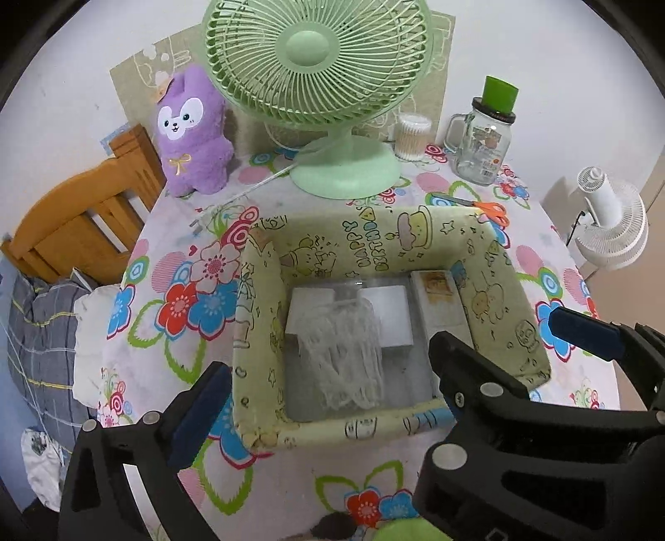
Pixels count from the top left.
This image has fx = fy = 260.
Q: Where along the depth axis is the green desk fan at pixel 324,75, counting from the camera in centimetres?
A: approximately 16.1 centimeters
Q: Where along the depth axis is the purple plush at pixel 193,133, counting from the camera in centimetres?
A: approximately 28.0 centimeters
Q: Where along the depth axis is the floral tablecloth at pixel 175,291, counting from the camera in centimetres?
A: approximately 27.2 centimeters
Q: Where along the depth axis is the long flat box at pixel 441,296, counting from the camera in centimetres?
A: approximately 22.5 centimeters
Q: Where along the depth axis is the surface at 173,191, counting from the camera in centimetres?
A: approximately 35.0 centimeters
Q: Where along the depth axis is the cotton swab tub at pixel 412,135, counting from the camera in centimetres?
A: approximately 34.5 centimeters
Q: please estimate depth for the surface at 225,101
Give it in centimetres.
A: approximately 28.8 centimeters
